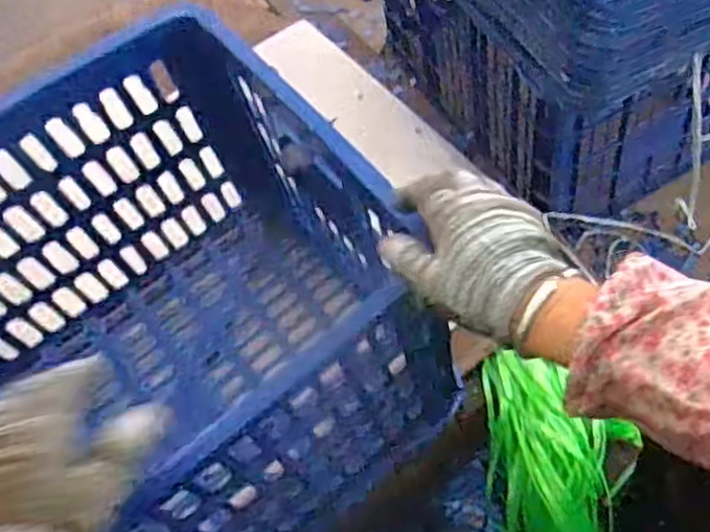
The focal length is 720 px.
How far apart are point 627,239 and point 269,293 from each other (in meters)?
0.469

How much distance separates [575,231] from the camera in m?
0.957

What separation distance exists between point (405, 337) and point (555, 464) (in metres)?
0.193

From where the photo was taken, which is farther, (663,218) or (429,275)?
(663,218)

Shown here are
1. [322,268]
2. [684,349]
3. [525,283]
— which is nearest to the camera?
[684,349]

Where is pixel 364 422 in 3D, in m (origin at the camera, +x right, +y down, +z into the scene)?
(0.015, 0.144, 0.714)

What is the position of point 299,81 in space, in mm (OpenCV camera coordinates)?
(-69, -249, 974)

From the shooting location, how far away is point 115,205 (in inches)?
30.56

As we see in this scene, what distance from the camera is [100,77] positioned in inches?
26.31

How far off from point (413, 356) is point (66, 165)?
0.365 m

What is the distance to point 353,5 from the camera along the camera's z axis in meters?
1.277

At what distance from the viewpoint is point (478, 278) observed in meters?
0.391

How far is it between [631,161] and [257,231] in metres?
0.475

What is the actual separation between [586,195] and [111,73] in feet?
1.866

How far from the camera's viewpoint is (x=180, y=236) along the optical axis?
2.854ft

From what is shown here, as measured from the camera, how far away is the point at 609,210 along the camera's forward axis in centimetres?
92.9

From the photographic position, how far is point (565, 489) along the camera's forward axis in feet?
2.313

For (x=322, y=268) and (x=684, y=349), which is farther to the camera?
(x=322, y=268)

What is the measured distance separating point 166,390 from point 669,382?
584mm

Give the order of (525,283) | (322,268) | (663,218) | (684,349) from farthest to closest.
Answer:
(663,218) > (322,268) > (525,283) > (684,349)

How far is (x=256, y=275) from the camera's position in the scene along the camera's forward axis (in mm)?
853

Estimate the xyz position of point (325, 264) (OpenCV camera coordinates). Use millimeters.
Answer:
(-26, -4, 826)
